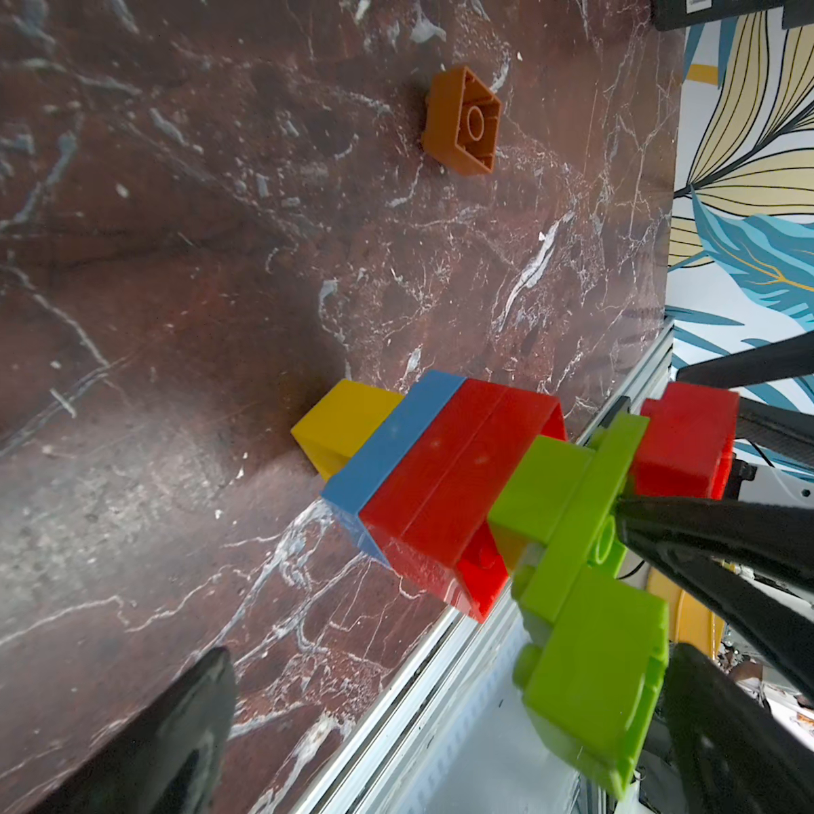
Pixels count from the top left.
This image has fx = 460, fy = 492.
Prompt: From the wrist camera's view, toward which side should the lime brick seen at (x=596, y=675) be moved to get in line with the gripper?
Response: Left

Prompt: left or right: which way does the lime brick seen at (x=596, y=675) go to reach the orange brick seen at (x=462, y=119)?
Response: Left

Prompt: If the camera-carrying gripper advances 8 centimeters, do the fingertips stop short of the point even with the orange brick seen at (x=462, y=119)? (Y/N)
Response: Y

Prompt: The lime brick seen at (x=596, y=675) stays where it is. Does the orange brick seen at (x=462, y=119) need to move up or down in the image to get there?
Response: Down

